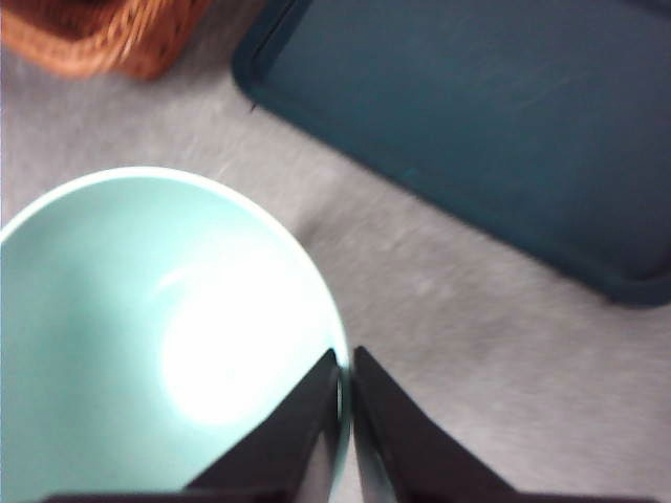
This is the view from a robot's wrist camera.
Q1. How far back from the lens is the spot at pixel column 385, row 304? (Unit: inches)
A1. About 9.5 inches from the camera.

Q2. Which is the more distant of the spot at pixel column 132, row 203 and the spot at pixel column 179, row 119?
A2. The spot at pixel column 179, row 119 is the more distant one.

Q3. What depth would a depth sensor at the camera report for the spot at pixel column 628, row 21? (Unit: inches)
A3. It's roughly 9.8 inches from the lens.

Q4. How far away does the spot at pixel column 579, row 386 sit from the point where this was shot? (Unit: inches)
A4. It's 8.6 inches away.

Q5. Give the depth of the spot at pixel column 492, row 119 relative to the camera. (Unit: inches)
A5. 9.8 inches from the camera.

